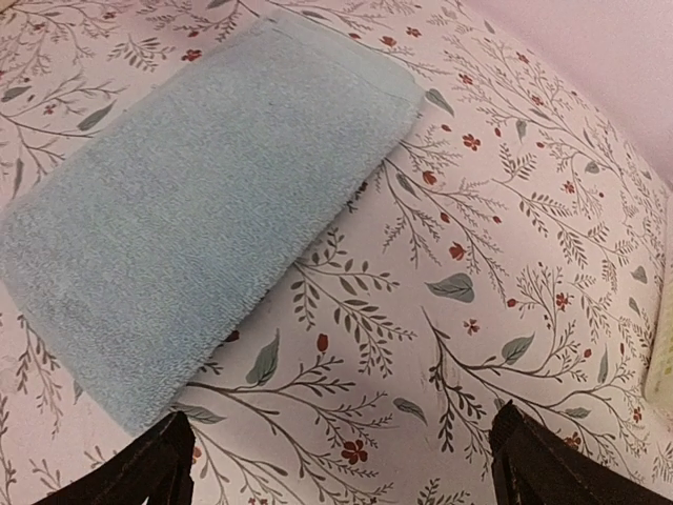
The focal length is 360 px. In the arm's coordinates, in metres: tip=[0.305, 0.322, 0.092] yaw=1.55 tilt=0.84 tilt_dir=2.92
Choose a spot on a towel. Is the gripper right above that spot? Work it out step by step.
Towel: at (139, 255)
Going straight down, the gripper lands at: (307, 412)
Offset right in the picture ≈ -0.097 m
Offset up in the picture ≈ 0.082 m
Picture right, in the arm's axes = (cos(yaw), sin(yaw)) = (cos(1.55), sin(1.55)) = (0.021, 1.000)
Picture up, in the arm's axes = (-sin(yaw), cos(yaw)) = (-1.000, 0.021)
Move = offset right · picture right + offset up · picture up = -0.097 · (0.021, 1.000) + 0.082 · (-1.000, 0.021) = (-0.084, -0.095) m
Goal = tip + move = (0.305, 0.322) + (-0.084, -0.095) = (0.221, 0.227) m
Length of the move = √((-0.084)² + (-0.095)²) = 0.127 m
Lined up (within 0.02 m)? 0.127 ≥ 0.02, so no
